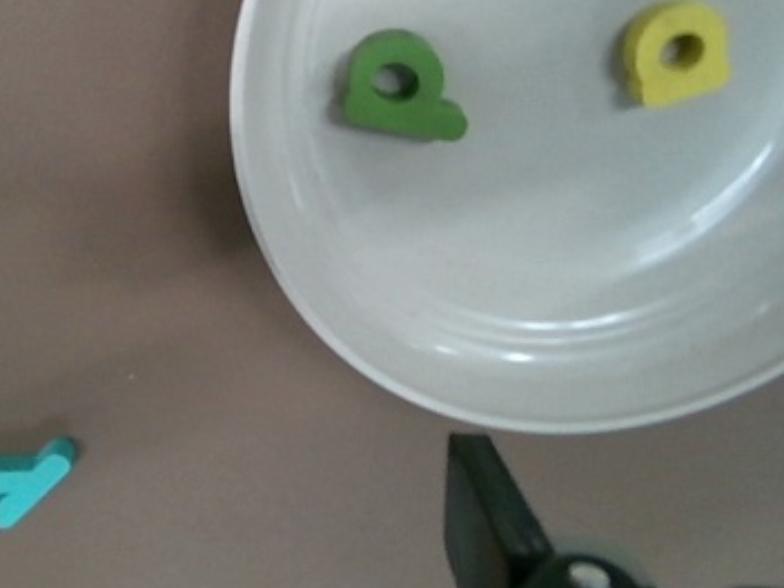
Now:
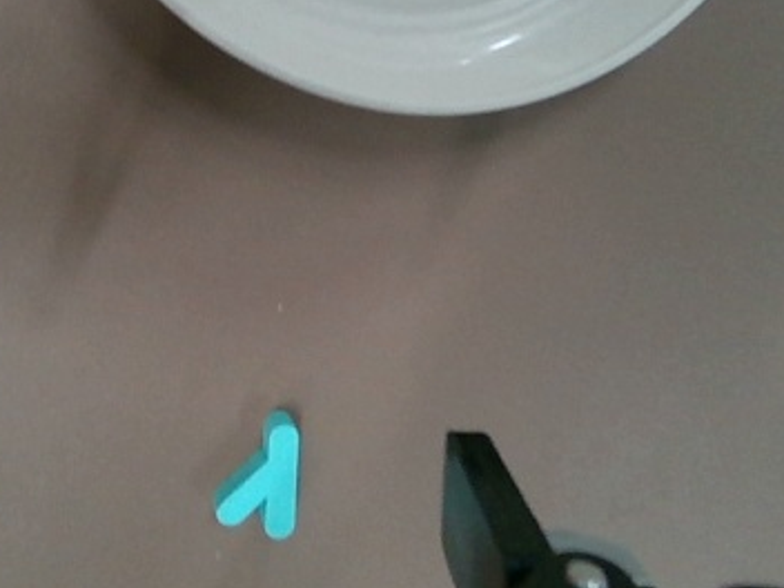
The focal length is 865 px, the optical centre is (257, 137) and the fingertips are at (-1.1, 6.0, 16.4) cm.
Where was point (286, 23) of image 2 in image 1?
[304, 212]
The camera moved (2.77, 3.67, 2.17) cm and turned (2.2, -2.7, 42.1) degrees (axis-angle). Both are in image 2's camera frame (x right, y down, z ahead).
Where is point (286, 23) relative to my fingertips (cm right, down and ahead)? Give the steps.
Same point in image 1: (304, 212)
Lens distortion: small
With the camera's turn undone = (304, 212) rotated by (-2.2, 2.7, -42.1) degrees = (392, 177)
Disparity in y = 177 - 23 = 154 px
Pixels from centre = 177 - 137 = 40 px
Depth = (focal length × move down - pixels from centre × move ahead) / disparity = (865 × 3.67 - 40 × 2.17) / 154 = (3174.55 - 86.8) / 154 = 3087.75 / 154 = 20.1 cm
Right of the camera = (x - centre x) × depth / focal length = (286 - 257) × 20.1 / 865 = 0.7 cm
Down from the camera = (y - centre y) × depth / focal length = (23 - 137) × 20.1 / 865 = -2.6 cm
From the fingertips = (right, down, depth) - fingertips = (0.7, -2.6, 20.1) - (-1.1, 6.0, 16.4) = (1.8, -8.6, 3.7) cm
Between the fingers? no
